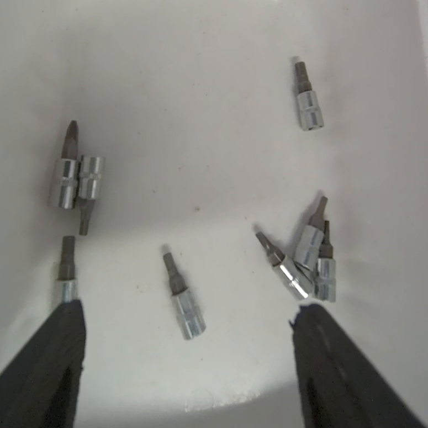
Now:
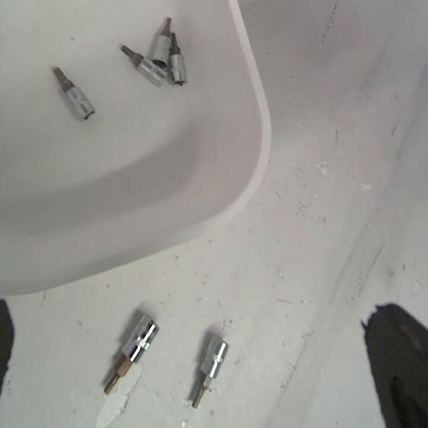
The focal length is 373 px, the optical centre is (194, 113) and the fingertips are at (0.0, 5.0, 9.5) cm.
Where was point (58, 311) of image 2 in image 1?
out of view
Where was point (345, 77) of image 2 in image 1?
out of view
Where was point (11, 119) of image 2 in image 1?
[105, 309]
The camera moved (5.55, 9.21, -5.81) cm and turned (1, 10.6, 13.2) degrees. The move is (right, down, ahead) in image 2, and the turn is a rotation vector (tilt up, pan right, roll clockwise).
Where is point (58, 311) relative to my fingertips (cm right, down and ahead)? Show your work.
Same point in image 1: out of view, so can't triangulate
Depth ≈ 20.0 cm
Right of the camera ≈ -7.3 cm
Down from the camera ≈ 9.9 cm
From the fingertips = (right, down, depth) - fingertips = (-7.3, 9.9, 20.0) - (0.0, 5.0, 9.5) = (-7.3, 4.9, 10.5) cm
Between the fingers? no
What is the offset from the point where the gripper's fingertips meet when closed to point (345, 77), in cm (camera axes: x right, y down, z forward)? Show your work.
Same point in image 1: out of view, so can't triangulate
Depth ≈ 29.6 cm
Right of the camera = (x - centre x) · depth / focal length = (345 - 194) · 29.6 / 373 = 12.0 cm
Down from the camera = (y - centre y) · depth / focal length = (77 - 113) · 29.6 / 373 = -2.9 cm
From the fingertips = (right, down, depth) - fingertips = (12.0, -2.9, 29.6) - (0.0, 5.0, 9.5) = (12.0, -7.9, 20.1) cm
Between the fingers? no
